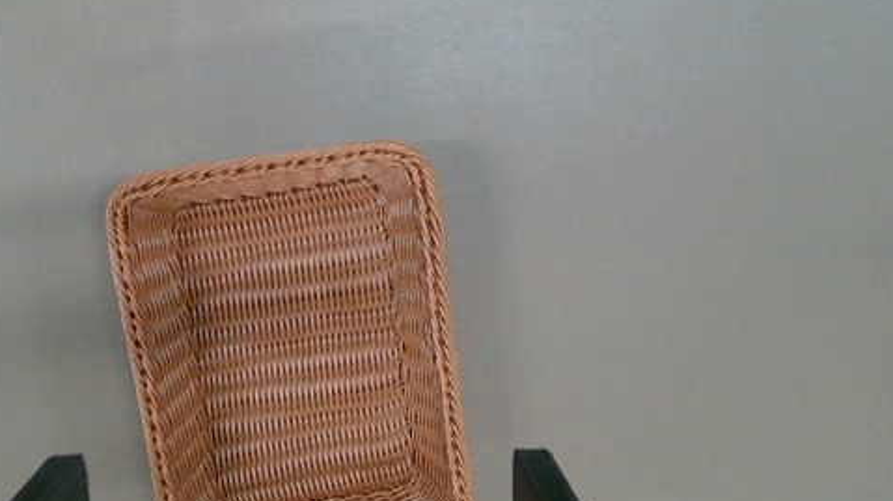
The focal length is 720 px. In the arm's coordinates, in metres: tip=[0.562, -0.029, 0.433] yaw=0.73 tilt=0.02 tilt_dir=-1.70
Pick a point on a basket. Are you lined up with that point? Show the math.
Basket: at (280, 278)
Where the gripper would land: (339, 207)
Error right in the image ≈ -0.049 m
Error up in the image ≈ -0.057 m
Image right, in the arm's axes = (cos(yaw), sin(yaw)) = (cos(0.73), sin(0.73)) = (0.745, 0.667)
Image up, in the arm's axes = (-sin(yaw), cos(yaw)) = (-0.667, 0.745)
Move = error right * image right + error up * image up = -0.049 * (0.745, 0.667) + (-0.057) * (-0.667, 0.745) = (0.002, -0.075) m
Goal = tip + move = (0.562, -0.029) + (0.002, -0.075) = (0.564, -0.104) m
Length of the move = sqrt(0.002^2 + (-0.075)^2) = 0.075 m
Lined up (within 0.02 m)? 0.075 >= 0.02, so no
